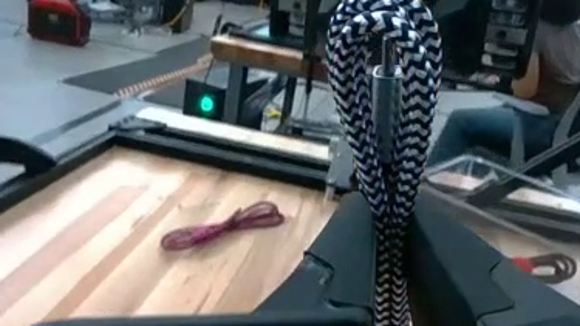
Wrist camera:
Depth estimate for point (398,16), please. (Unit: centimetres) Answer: 8.7 cm.
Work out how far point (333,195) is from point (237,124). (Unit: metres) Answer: roughly 1.310 m
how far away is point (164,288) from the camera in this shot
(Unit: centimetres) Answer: Its depth is about 47.2 cm.
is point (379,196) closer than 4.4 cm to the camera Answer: no
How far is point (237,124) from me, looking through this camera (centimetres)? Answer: That's 195.7 cm.
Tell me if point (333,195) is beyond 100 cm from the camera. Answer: no
